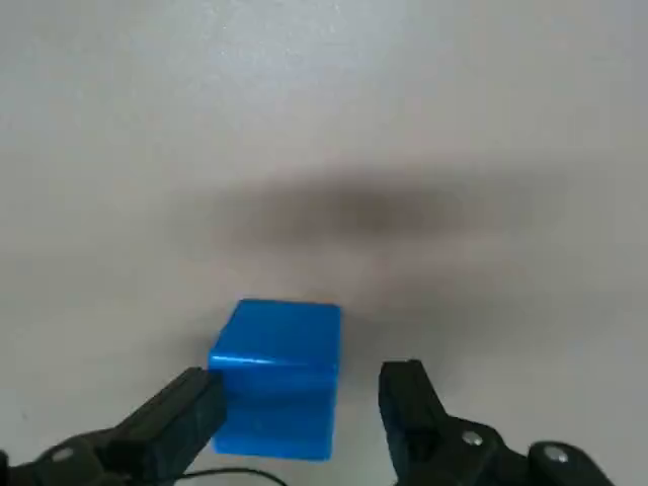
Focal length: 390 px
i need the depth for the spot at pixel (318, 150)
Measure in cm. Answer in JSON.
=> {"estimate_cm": 16.5}
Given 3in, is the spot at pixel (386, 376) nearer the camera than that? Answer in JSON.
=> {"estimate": false}
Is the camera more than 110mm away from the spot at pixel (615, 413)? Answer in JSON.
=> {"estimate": true}
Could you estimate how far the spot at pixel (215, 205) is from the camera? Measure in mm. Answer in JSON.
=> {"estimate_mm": 175}
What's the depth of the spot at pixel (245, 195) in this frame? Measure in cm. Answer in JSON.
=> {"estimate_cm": 17.3}
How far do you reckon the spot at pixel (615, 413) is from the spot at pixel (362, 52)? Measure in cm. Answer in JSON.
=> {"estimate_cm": 21.7}
